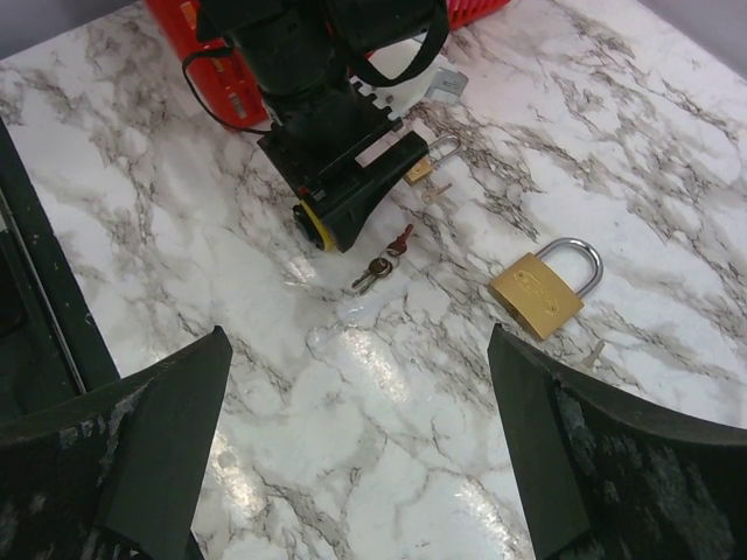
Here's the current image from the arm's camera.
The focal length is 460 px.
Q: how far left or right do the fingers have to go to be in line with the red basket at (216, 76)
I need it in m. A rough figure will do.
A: 0.14 m left, roughly.
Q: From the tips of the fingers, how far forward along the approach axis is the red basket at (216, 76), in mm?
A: Estimated 324 mm.
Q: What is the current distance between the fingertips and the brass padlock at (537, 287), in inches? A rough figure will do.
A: roughly 11 in
